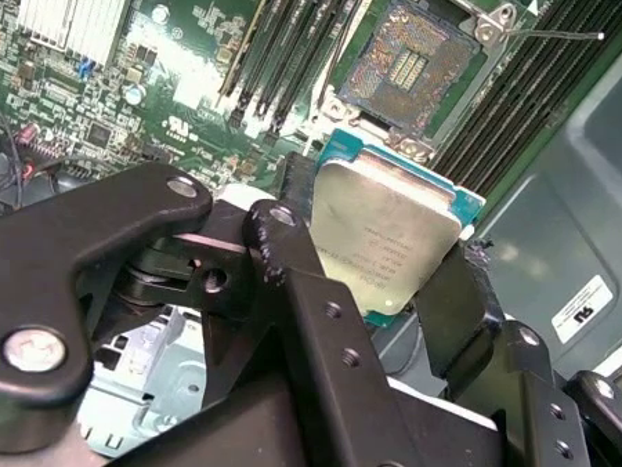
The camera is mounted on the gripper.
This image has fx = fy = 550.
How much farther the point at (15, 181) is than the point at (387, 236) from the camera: 0.177 metres.
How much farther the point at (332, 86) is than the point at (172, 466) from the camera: 0.230 metres.
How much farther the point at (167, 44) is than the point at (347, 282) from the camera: 0.133 metres.
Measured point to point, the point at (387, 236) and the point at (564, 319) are 0.131 metres apart.
